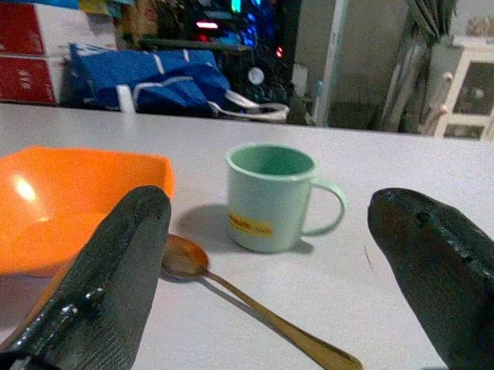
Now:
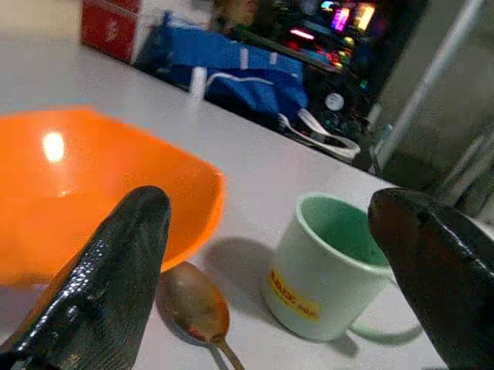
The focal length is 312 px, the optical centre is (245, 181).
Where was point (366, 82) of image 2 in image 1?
[280, 50]
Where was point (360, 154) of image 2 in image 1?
[290, 112]
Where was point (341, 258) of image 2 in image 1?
[267, 178]
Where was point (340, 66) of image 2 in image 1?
[251, 43]
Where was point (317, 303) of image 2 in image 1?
[266, 220]
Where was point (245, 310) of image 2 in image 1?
[220, 250]
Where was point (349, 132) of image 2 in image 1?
[276, 97]
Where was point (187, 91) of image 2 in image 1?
[119, 110]
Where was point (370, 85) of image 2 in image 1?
[284, 51]
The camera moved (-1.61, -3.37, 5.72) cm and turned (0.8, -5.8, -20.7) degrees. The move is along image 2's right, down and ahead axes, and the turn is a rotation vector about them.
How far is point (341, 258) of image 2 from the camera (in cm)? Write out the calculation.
Match in image 1: (267, 178)
Lens distortion: small
With the camera's turn undone = (267, 178) rotated by (-0.8, 5.8, 20.7) degrees = (297, 196)
Disparity in y = 196 - 258 = -62 px
Pixels from centre = 196 - 181 = 15 px
Depth = (focal length * move down - pixels from centre * move ahead) / disparity = (312 * (-3.37) - 15 * 5.72) / (-62) = (-1051.44 - 85.8) / (-62) = -1137.24 / (-62) = 18.3 cm
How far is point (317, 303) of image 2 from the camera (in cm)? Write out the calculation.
Match in image 1: (266, 220)
Lens distortion: small
With the camera's turn undone = (266, 220) rotated by (-0.8, 5.8, 20.7) degrees = (281, 235)
Disparity in y = 235 - 303 = -68 px
Pixels from centre = 235 - 181 = 54 px
Depth = (focal length * move down - pixels from centre * move ahead) / disparity = (312 * (-3.37) - 54 * 5.72) / (-68) = (-1051.44 - 308.88) / (-68) = -1360.32 / (-68) = 20.0 cm
